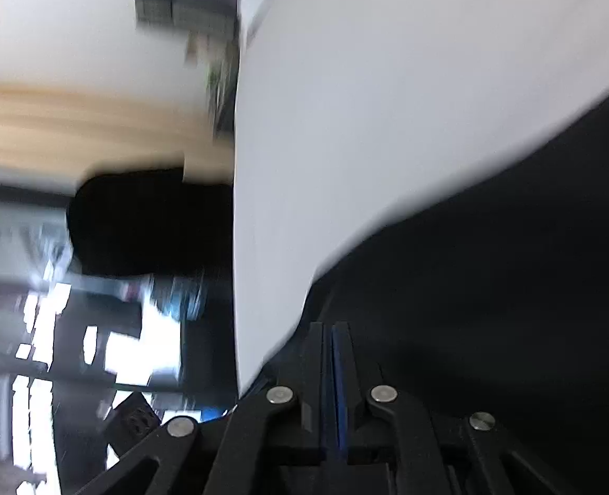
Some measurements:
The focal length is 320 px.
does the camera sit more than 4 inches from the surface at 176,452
no
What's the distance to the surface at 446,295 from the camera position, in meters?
about 0.147 meters
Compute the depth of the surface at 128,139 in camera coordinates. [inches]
about 57.1 inches
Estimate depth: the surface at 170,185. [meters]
about 1.260 meters
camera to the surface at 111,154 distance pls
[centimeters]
about 136.7 centimeters
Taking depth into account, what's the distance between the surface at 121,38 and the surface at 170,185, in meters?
about 1.001 meters
